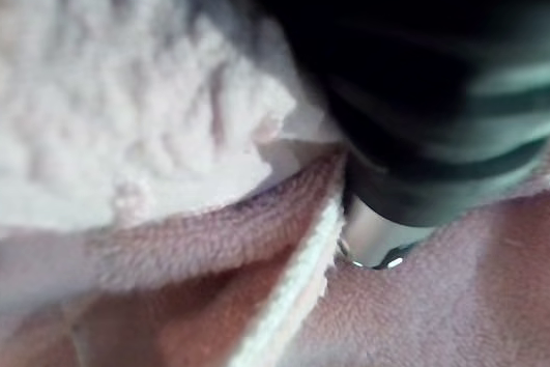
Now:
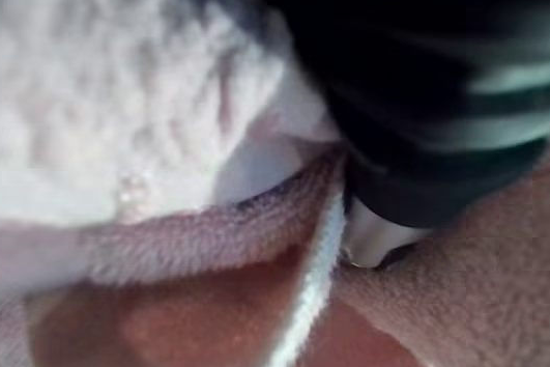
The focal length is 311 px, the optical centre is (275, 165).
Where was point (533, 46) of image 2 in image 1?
on the gripper
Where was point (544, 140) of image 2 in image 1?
on the gripper
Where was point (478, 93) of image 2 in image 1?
on the gripper
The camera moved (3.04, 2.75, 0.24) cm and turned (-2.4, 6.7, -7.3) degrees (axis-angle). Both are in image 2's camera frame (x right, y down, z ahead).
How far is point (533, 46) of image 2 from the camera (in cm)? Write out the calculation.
Match in image 1: it moves with the camera, so can't triangulate
Depth ≈ 5.5 cm
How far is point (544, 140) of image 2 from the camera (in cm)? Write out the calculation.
Match in image 1: it moves with the camera, so can't triangulate
Depth ≈ 6.9 cm
